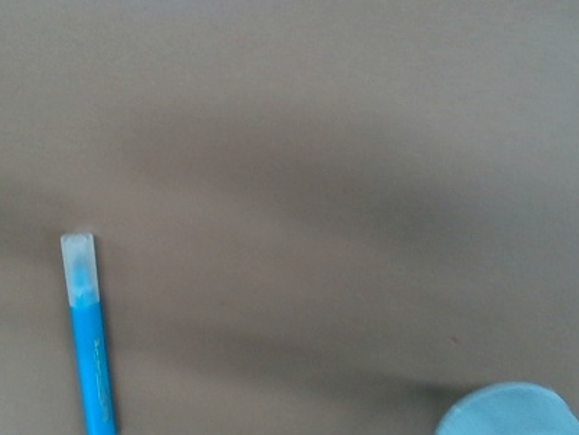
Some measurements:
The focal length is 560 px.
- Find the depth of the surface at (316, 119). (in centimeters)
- I'd say 26.2 centimeters.
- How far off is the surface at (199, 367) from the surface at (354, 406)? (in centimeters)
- Roughly 9.2 centimeters in a straight line.
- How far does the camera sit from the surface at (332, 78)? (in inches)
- 10.1 inches.
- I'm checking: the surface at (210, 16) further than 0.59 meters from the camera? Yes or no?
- no
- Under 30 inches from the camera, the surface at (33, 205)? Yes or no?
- yes
